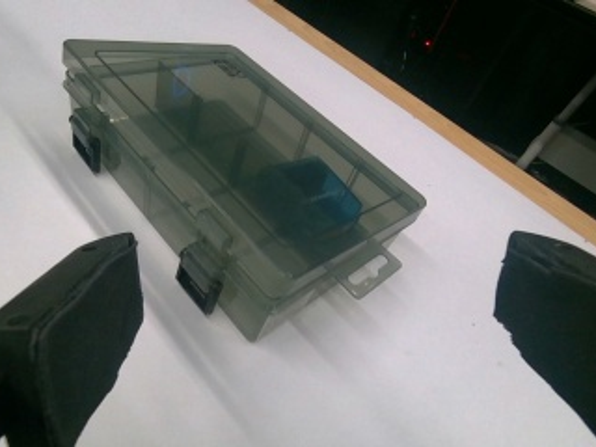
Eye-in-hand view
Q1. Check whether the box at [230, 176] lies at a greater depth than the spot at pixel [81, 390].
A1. Yes

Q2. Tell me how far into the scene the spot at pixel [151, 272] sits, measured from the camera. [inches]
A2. 8.3 in

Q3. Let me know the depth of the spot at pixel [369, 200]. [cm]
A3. 26.9 cm

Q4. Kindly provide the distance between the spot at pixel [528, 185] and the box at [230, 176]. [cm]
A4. 35.5 cm

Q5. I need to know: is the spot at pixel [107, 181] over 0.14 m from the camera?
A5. Yes

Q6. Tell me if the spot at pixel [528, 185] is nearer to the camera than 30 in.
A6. Yes

